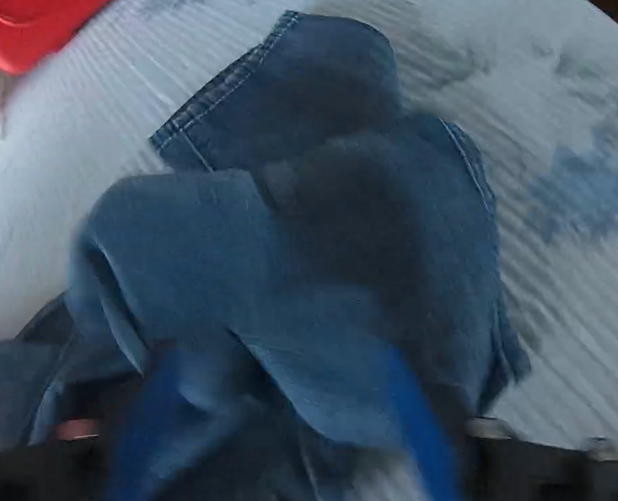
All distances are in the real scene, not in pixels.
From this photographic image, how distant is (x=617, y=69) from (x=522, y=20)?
61 millimetres

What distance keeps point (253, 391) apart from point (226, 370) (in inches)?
0.58

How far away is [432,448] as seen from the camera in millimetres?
73

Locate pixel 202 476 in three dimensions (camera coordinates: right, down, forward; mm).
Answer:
(-40, 88, 139)

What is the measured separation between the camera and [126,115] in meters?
0.254

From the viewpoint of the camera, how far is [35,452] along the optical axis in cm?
6.0

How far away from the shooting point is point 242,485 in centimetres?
13.6

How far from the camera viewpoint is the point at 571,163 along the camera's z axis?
0.152 m

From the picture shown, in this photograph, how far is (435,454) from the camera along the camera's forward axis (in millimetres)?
71

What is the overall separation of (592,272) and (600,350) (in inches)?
1.21

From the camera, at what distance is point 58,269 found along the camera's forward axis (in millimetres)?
221

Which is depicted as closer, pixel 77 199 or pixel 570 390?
pixel 570 390

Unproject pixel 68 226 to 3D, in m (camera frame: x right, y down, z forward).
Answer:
(-0.152, -0.014, 0.230)

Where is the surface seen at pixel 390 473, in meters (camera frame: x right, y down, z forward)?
(0.030, 0.080, 0.131)

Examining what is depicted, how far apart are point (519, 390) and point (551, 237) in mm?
61

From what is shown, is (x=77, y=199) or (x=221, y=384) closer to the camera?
(x=221, y=384)

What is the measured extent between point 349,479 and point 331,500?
1.1 centimetres

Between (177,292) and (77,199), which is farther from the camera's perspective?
(77,199)

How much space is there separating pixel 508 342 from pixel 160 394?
11.6 centimetres

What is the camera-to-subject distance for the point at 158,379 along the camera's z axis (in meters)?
0.086

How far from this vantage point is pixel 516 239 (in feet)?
0.491
